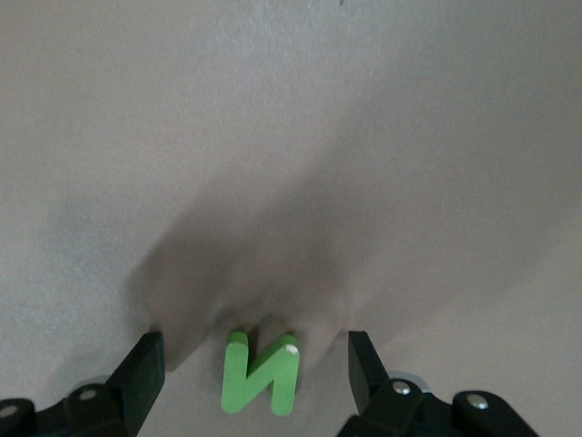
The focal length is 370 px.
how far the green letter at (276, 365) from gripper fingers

2.1 cm

